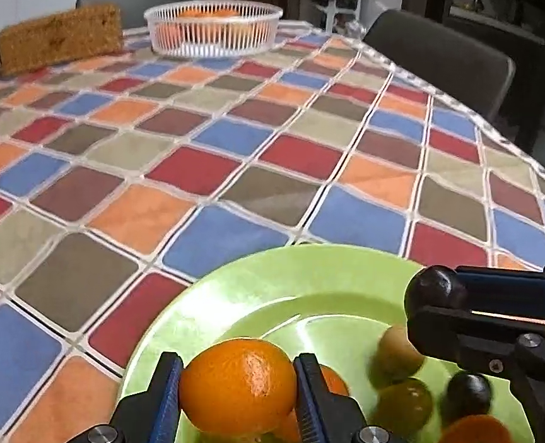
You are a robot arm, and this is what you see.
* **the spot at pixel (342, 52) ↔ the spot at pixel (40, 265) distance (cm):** 69.6
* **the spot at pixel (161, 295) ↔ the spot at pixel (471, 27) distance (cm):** 221.7
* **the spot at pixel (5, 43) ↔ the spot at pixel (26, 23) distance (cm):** 6.6
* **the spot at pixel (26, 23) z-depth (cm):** 58.4
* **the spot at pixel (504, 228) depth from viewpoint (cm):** 31.6
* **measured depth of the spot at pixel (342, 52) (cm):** 73.4
